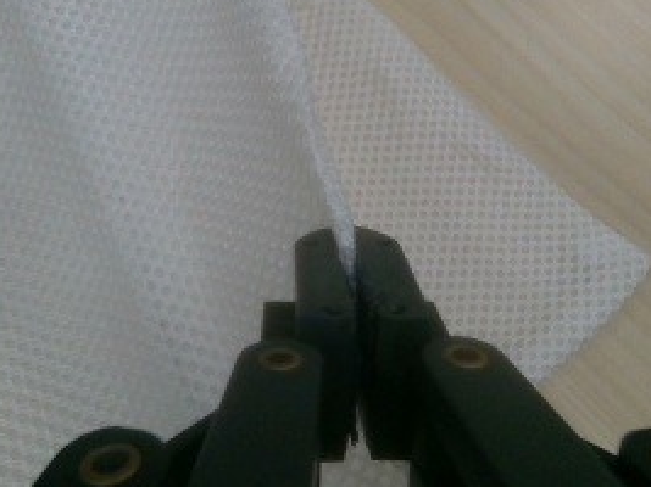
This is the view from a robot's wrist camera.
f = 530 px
[request] what is distance of the point at (15, 222) to the camera
Give it in metres.
[reply] Around 0.138 m.
[request] What's the depth of the point at (442, 478) in this frame? Give it in metres.
[reply] Around 0.067 m.
[request] From the viewpoint of this shot, is the point at (113, 137) under 0.07 m away? Yes or no?
[reply] No.
